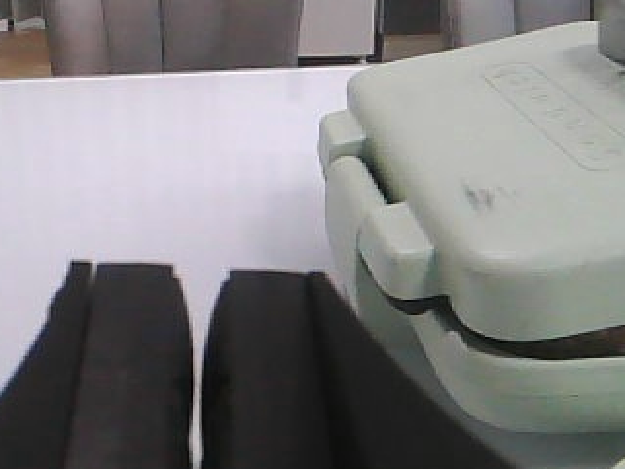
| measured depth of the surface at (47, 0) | 1.56 m. |
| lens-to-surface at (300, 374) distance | 0.10 m. |
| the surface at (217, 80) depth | 0.88 m. |
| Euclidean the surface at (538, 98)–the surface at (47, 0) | 1.25 m. |
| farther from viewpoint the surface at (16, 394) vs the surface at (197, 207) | The surface at (197, 207). |
